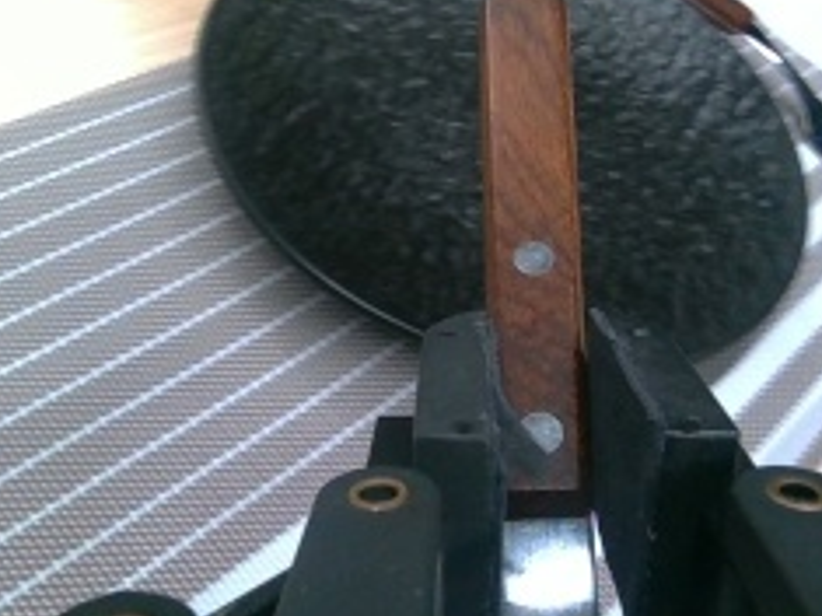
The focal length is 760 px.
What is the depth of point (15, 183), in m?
0.216
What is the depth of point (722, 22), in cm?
32.1
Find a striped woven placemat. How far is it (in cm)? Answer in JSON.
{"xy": [50, 393], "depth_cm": 19.0}
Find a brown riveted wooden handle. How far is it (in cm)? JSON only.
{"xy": [529, 201], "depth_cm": 10.7}
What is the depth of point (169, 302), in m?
0.210
